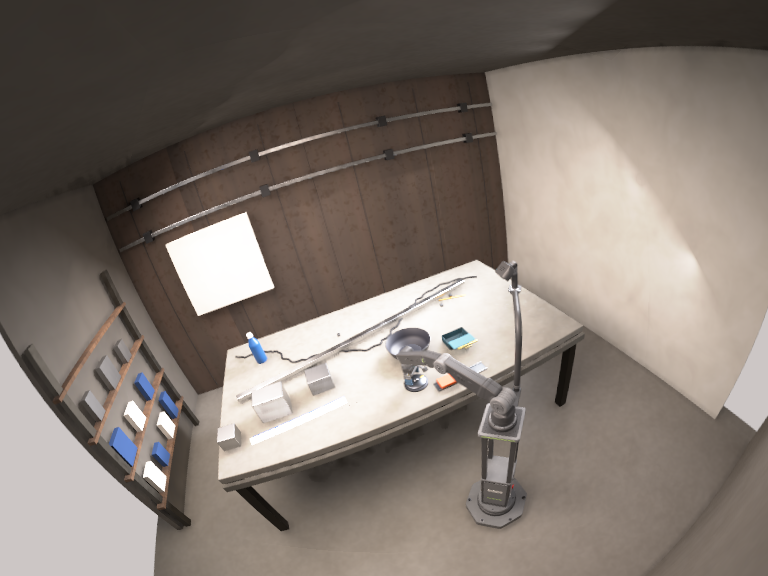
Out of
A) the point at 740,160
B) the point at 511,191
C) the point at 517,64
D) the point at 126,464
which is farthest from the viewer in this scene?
the point at 511,191

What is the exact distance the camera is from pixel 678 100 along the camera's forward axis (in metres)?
1.303

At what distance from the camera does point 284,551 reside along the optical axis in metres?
1.704

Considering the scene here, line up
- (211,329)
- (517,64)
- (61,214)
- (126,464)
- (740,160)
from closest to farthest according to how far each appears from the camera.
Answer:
(740,160) → (126,464) → (61,214) → (517,64) → (211,329)

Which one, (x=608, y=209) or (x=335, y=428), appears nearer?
(x=335, y=428)

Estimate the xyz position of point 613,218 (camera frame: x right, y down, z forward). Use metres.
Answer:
(1.871, -0.567, 2.267)

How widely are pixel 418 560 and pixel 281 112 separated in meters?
3.524

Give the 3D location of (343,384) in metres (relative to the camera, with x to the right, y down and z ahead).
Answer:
(-0.249, 0.594, 2.007)

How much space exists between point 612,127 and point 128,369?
4.264m

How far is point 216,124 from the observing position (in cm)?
231.3

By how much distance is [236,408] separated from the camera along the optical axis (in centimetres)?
196.9

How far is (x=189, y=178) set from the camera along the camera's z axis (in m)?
2.498

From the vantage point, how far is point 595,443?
190.9 centimetres

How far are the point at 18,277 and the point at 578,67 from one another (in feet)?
13.493

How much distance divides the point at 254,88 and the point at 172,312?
2.409 metres

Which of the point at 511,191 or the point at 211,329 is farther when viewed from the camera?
the point at 511,191

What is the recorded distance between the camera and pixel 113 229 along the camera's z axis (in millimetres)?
2425

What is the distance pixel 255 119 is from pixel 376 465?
118.10 inches

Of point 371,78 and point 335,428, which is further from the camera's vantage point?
point 371,78

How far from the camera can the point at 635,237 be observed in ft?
6.909

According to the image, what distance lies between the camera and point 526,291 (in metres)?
2.446

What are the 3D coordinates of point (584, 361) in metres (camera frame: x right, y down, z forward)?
(1.810, 0.663, 2.623)

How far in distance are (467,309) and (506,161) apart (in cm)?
194.5
